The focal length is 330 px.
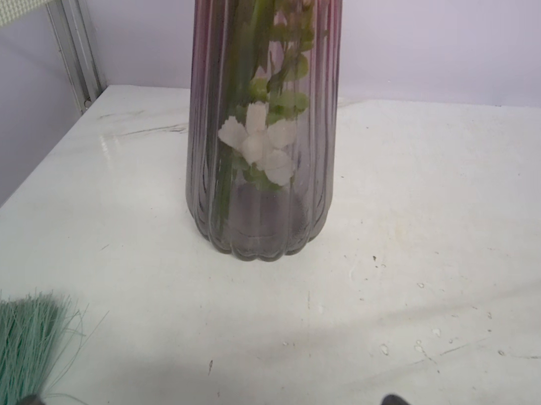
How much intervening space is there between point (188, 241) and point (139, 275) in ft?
0.140

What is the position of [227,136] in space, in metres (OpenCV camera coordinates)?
(-0.024, -0.031, 0.173)

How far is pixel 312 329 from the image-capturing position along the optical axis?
0.199 meters

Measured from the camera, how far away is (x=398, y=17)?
1.238 feet

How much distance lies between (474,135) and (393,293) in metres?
0.212

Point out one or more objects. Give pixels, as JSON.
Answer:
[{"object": "ribbed glass vase", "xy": [256, 139]}]

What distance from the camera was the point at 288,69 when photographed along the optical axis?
0.546 ft

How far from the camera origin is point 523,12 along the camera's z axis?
373 mm

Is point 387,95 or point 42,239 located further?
point 387,95

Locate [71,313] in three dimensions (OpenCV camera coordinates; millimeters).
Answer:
(-127, 67, 191)

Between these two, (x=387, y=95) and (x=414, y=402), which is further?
(x=387, y=95)

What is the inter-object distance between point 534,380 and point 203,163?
20.3cm

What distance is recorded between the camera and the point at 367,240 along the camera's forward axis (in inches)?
9.98

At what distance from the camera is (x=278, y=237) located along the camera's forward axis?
0.225m

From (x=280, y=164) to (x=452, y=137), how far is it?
23.5 centimetres

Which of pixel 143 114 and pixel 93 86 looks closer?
pixel 143 114

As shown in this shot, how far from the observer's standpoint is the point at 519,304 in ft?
0.733

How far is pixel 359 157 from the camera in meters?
0.327
